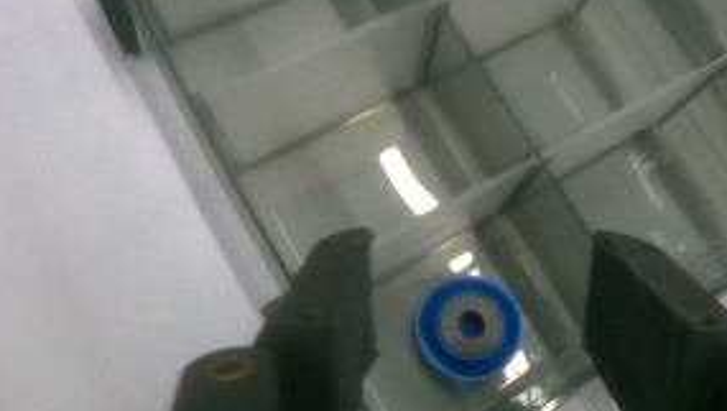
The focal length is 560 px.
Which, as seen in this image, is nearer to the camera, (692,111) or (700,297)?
(700,297)

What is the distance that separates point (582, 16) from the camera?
18.6cm

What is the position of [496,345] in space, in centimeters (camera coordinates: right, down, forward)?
(3.6, 3.8, 14.6)

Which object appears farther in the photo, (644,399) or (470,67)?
(470,67)

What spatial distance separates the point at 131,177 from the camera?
169mm

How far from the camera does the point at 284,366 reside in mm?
71

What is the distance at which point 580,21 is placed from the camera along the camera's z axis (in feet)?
0.609

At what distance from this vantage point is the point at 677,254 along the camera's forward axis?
0.163 metres

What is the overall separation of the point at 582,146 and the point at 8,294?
0.157 metres

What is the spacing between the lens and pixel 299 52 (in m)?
0.181

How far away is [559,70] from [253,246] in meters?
0.114

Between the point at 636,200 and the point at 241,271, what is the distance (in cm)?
12.2

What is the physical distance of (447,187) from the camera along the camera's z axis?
0.550 ft

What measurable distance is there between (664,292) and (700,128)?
0.126 metres

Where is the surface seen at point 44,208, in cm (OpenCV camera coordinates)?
(-8.8, 0.1, 16.5)

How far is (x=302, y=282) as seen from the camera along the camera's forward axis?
0.269ft

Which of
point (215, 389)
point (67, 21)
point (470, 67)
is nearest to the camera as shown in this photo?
point (215, 389)

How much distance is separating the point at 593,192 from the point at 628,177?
0.013m

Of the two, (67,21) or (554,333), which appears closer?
(554,333)

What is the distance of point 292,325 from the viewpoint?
0.070 metres

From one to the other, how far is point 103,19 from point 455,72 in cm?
11.2

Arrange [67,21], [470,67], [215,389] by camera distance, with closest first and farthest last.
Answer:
1. [215,389]
2. [470,67]
3. [67,21]

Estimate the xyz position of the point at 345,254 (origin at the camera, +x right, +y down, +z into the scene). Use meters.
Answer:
(-0.003, 0.008, 0.091)
